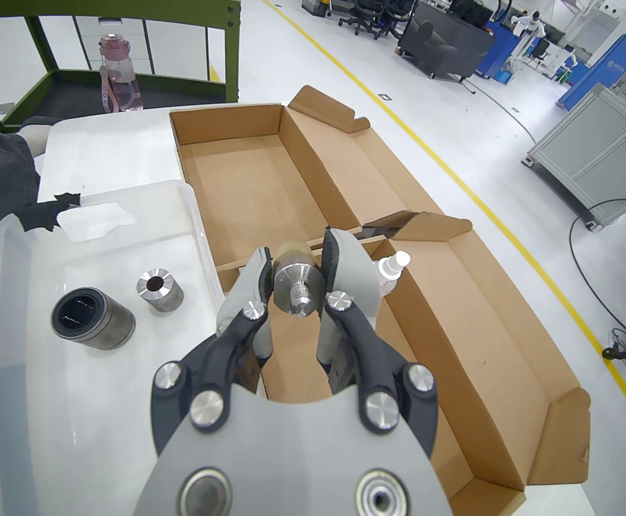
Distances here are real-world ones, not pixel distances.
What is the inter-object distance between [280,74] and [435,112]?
152.9cm

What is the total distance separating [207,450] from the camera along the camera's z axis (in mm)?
49

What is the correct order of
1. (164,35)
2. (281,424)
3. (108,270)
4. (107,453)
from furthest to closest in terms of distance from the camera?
(164,35)
(108,270)
(107,453)
(281,424)

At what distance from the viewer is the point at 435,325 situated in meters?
0.29

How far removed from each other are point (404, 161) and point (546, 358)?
150.6cm

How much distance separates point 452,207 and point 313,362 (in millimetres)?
1544

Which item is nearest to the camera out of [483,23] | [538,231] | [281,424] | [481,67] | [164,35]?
[281,424]

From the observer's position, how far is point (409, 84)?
8.138 ft

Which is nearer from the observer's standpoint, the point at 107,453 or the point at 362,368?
the point at 362,368

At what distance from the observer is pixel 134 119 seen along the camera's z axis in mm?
464

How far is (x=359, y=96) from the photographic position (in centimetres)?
201.5

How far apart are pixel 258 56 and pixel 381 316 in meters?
2.51

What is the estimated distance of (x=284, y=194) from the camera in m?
0.43

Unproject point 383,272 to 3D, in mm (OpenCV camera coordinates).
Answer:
(81, 28, 245)

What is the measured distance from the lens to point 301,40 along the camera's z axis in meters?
2.47

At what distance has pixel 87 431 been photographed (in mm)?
220

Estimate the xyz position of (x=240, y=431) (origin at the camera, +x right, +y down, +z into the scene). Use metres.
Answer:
(-0.015, 0.044, 0.053)

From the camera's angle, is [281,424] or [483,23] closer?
[281,424]

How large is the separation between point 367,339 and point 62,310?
0.971 ft

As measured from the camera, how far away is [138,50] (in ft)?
4.48

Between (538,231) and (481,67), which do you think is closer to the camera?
(538,231)

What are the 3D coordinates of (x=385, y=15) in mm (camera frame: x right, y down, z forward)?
(1094, -3141, 2979)

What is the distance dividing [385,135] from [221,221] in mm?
1740
